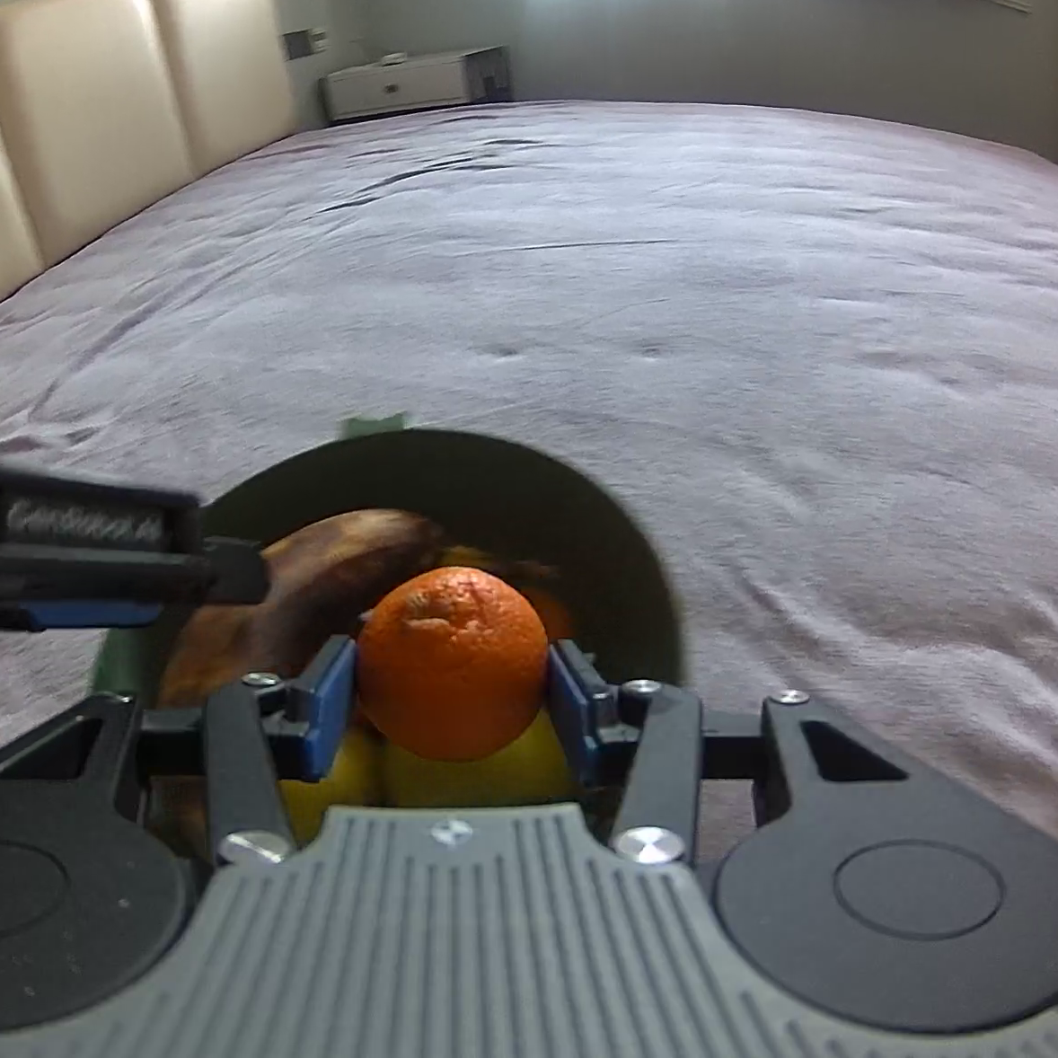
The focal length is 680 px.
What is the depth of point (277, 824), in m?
0.063
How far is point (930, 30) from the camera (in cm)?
126.3
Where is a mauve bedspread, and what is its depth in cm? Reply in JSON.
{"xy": [850, 358], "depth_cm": 38.9}
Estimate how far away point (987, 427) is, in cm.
31.3
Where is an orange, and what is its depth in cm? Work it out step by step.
Pixel: (451, 650)
Edge pixels: (449, 760), (454, 567)
Span in the image = √((454 − 449)² + (760 − 567)²) = 193 px
Physical span ≈ 3.9 cm
Distance = focal length × physical span ÷ span in the image = 680 × 3.9 ÷ 193 = 13.7 cm
